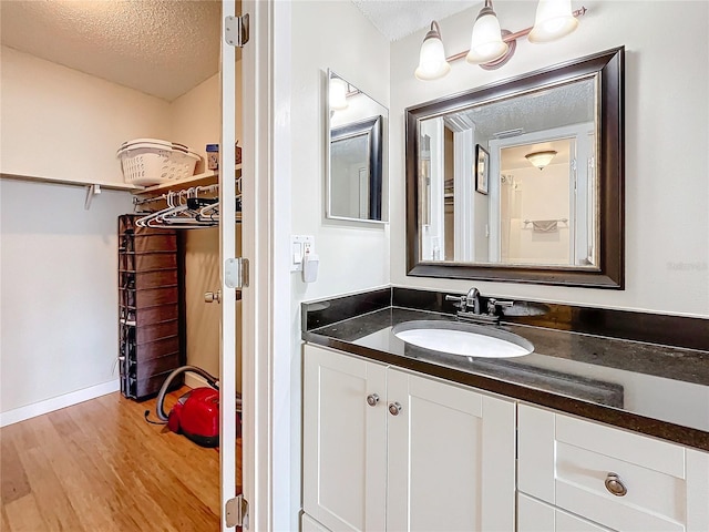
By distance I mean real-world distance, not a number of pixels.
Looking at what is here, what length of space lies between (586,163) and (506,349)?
0.72m

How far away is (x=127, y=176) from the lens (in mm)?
2508

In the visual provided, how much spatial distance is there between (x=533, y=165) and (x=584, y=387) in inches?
35.2

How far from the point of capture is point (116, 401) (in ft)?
8.46

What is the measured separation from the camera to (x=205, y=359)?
266 cm

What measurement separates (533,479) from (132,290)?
274 cm

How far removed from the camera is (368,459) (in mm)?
1089

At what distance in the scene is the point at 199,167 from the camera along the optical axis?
2.62 metres

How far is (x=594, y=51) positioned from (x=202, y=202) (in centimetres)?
187

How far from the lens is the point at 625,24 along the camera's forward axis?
1.15 meters

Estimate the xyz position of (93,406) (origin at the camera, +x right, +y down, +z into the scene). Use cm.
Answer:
(-190, 102, 251)

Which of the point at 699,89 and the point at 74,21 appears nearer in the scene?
the point at 699,89

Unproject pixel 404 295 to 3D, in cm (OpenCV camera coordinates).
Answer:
(25, 14, 168)

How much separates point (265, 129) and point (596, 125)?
1.14 metres

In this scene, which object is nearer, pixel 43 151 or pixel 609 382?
pixel 609 382

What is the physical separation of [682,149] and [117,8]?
2536 mm

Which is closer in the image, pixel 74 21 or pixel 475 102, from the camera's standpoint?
pixel 475 102

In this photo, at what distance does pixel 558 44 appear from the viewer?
1270 millimetres

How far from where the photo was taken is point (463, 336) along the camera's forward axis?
4.52ft

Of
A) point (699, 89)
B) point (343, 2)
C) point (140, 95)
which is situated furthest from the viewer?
point (140, 95)

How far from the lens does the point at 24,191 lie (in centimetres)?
229

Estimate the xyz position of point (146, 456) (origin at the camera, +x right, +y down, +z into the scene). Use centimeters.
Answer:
(-115, 105, 191)

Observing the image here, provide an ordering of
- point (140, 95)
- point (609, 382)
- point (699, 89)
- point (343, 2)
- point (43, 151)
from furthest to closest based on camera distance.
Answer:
1. point (140, 95)
2. point (43, 151)
3. point (343, 2)
4. point (699, 89)
5. point (609, 382)
